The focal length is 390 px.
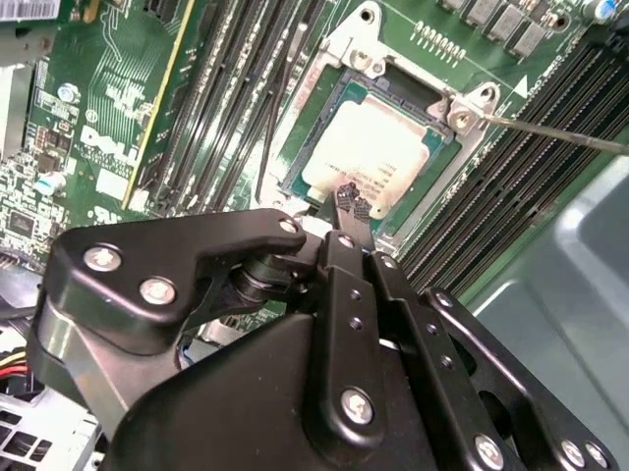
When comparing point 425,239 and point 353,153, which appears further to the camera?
point 425,239

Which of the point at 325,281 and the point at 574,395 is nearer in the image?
the point at 325,281

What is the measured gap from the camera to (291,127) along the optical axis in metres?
0.161

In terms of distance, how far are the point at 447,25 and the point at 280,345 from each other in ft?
0.425

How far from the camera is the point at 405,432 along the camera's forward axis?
73mm

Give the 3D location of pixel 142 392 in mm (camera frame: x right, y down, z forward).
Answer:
(-28, 26, 64)

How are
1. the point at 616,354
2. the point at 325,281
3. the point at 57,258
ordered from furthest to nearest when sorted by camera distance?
the point at 616,354, the point at 325,281, the point at 57,258

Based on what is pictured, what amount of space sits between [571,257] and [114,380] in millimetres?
174

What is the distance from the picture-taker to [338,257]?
115 mm

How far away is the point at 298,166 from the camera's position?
0.167m

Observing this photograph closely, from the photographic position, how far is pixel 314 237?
13.1 centimetres

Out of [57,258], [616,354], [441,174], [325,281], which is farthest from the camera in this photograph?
[441,174]

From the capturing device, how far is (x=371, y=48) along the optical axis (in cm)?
14.3

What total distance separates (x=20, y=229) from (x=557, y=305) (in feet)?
0.835

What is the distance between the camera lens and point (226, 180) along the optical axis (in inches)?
6.86

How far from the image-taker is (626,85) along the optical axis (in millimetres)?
146

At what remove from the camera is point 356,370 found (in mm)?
71

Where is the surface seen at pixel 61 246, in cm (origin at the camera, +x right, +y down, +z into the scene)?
(-4.5, 0.3, 6.9)

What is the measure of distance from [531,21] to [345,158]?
3.22 inches

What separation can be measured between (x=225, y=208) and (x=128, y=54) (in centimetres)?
7.4

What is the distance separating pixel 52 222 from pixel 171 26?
115mm

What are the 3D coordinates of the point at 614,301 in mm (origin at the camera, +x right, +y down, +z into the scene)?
(109, 25, 139)
